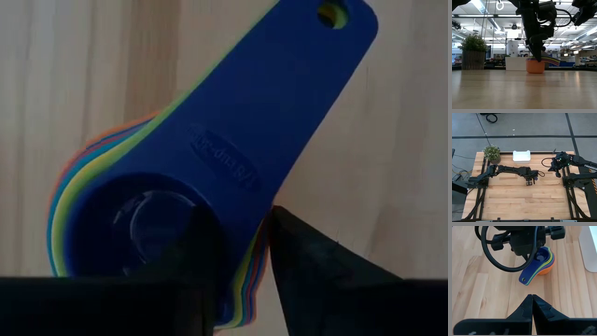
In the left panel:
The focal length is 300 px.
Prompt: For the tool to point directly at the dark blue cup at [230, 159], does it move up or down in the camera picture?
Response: Up

